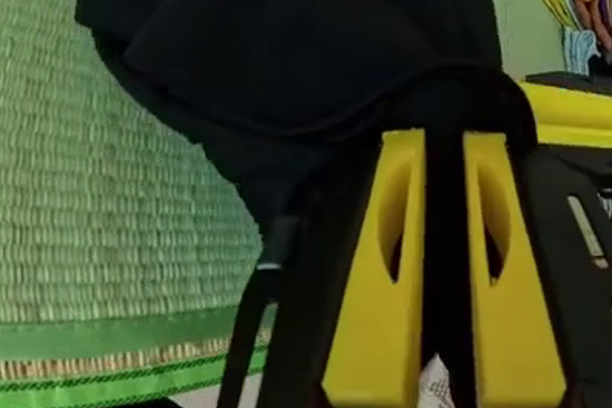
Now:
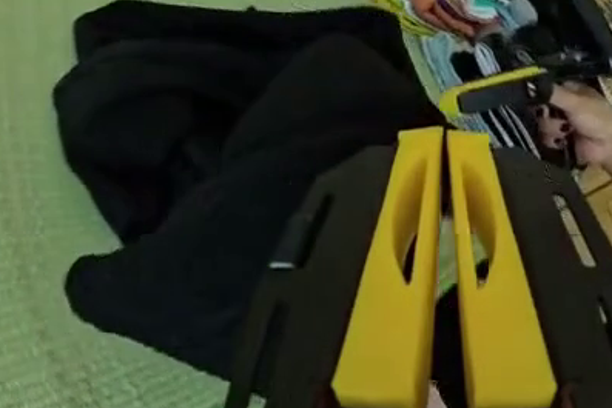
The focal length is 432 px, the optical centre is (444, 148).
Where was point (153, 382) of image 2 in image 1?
[222, 239]
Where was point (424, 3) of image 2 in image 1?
out of view
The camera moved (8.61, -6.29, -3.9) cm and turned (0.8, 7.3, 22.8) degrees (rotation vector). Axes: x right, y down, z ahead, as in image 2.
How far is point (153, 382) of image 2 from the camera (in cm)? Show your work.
Same point in image 1: (222, 239)
Lens distortion: too large to triangulate
Depth: about 22.9 cm
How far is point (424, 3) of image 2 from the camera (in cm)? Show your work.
Same point in image 1: out of view, so can't triangulate
Depth: about 88.4 cm
